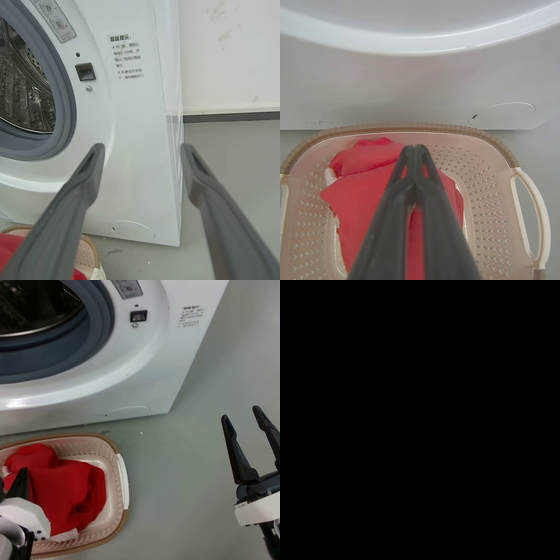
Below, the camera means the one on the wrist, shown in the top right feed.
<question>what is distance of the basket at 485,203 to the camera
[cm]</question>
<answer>33.8 centimeters</answer>
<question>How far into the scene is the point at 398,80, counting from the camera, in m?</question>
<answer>0.269 meters</answer>
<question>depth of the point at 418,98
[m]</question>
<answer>0.310 meters</answer>
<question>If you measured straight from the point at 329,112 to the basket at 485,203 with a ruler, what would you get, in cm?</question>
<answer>29.1 centimeters</answer>
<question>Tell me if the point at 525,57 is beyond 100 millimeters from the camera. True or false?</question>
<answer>true</answer>
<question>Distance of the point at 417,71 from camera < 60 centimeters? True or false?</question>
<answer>true</answer>
